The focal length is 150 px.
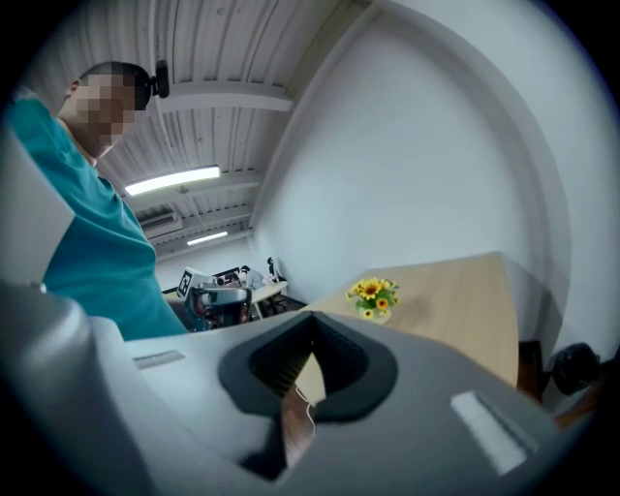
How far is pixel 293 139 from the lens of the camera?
1671 millimetres

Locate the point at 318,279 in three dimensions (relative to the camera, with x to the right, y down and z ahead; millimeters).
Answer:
(120, 527, 2120)

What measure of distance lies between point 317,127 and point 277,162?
1092 mm

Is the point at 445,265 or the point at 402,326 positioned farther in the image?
the point at 445,265

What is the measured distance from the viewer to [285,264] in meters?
3.134

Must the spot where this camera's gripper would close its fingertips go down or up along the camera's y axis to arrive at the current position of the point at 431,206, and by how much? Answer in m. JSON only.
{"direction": "up", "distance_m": 0.280}

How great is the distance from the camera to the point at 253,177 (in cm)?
265.1

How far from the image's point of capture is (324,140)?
1274 mm

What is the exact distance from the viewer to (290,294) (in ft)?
11.527

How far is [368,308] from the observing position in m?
0.462

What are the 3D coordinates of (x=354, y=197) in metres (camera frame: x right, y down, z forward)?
(0.383, -0.411, 1.203)

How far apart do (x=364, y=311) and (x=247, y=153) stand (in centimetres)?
281.2

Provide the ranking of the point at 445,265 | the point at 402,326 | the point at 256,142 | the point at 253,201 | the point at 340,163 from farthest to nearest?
the point at 253,201 → the point at 256,142 → the point at 340,163 → the point at 445,265 → the point at 402,326

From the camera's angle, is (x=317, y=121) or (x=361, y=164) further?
(x=317, y=121)

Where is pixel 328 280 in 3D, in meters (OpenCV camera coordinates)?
(0.250, 0.487, 1.898)

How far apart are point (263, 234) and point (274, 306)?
2328 millimetres

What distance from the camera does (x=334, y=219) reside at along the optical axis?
1.486 m

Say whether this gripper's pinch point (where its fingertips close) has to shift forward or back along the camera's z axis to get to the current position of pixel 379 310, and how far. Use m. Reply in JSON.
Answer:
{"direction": "forward", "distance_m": 0.317}

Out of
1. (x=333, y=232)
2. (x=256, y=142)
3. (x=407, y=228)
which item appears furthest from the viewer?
(x=256, y=142)

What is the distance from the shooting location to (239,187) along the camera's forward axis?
2577mm

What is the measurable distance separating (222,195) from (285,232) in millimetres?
2005

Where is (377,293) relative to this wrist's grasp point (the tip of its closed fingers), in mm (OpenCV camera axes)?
(235, 113, 347)

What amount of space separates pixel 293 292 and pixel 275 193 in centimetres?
219.6

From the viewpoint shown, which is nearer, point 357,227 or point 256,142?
point 357,227

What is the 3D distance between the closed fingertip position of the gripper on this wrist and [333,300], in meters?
0.845

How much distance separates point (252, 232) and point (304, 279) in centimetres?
344.3

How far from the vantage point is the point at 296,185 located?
1.907 m
